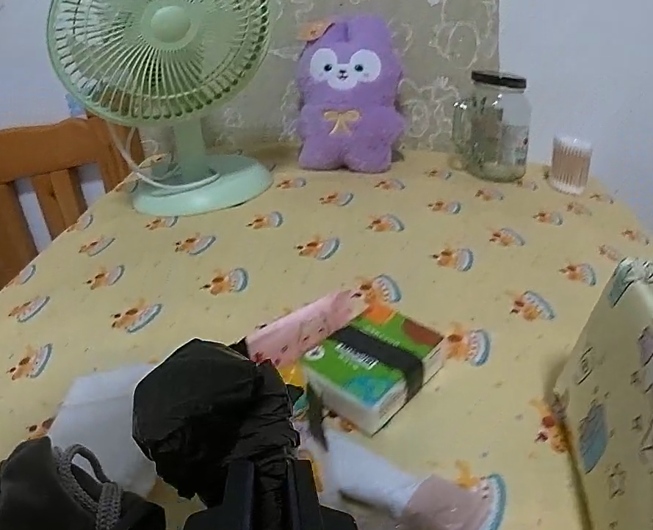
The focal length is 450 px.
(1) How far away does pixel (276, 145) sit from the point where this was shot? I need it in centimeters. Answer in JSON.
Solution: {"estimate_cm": 66.6}
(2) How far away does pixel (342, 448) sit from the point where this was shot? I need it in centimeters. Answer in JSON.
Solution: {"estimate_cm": 18.8}
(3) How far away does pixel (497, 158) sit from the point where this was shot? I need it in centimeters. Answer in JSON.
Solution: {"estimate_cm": 54.4}
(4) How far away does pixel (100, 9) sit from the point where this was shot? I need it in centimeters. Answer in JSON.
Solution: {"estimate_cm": 32.6}
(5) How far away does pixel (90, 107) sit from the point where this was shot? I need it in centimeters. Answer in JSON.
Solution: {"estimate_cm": 37.4}
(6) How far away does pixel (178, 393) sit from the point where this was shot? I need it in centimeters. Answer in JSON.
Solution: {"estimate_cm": 12.6}
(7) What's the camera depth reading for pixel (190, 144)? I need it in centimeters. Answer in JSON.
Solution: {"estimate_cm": 51.0}
